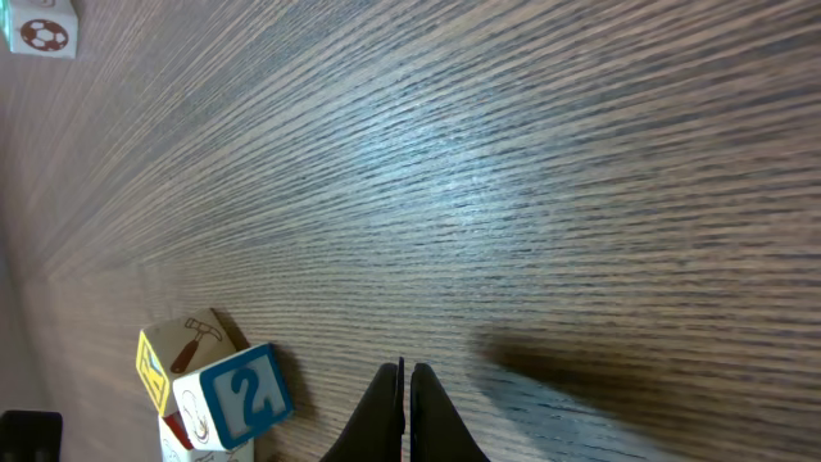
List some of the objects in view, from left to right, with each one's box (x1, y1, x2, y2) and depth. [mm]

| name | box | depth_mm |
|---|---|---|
| white toy block | [136, 309, 236, 417] | 171 |
| white toy block | [173, 344, 294, 449] | 148 |

